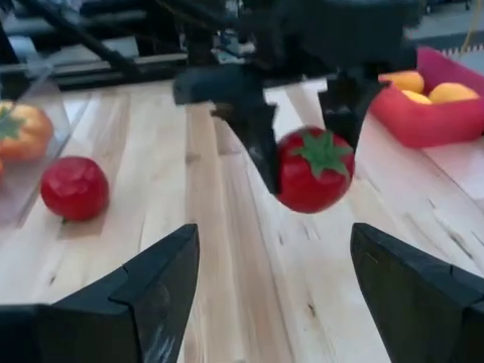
<question>is the red fruit at pixel (316, 152) more right than the gripper fingers
(yes/no)</question>
<answer>Yes</answer>
<question>Where along the depth axis is the red bin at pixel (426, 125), counting from the camera?</question>
<answer>Measured from the camera, the red bin is 402 millimeters away.</answer>
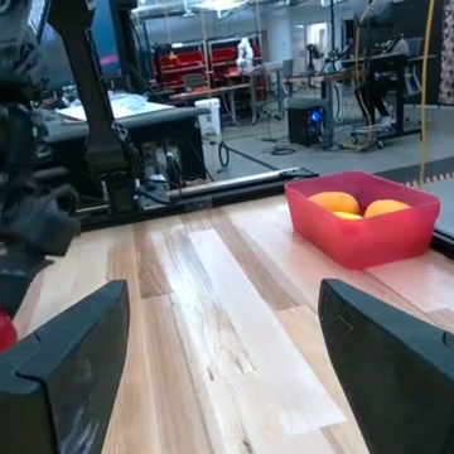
<question>is the red bin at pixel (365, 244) more right than the gripper fingers
(yes/no)</question>
<answer>Yes</answer>
<question>Where along the depth axis is the red bin, counting from the camera?</question>
<answer>Measured from the camera, the red bin is 467 millimeters away.</answer>
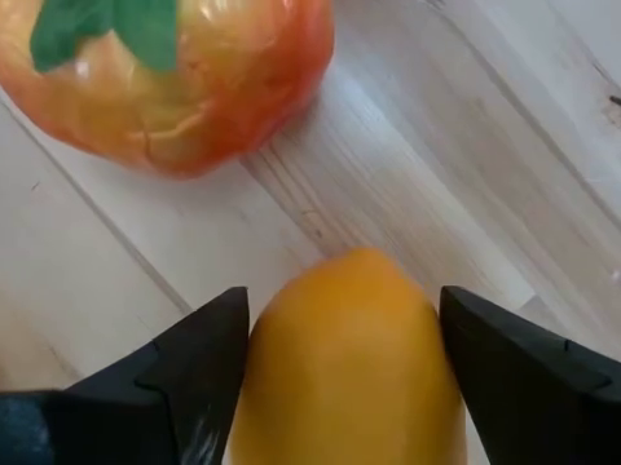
<question>is the orange fruit at pixel (168, 122) more right than the gripper fingers
(yes/no)</question>
<answer>No</answer>
<question>Where along the depth axis is the yellow fruit at pixel (349, 398), counting from the camera?</question>
<answer>Measured from the camera, the yellow fruit at pixel (349, 398) is 85 millimeters away.</answer>
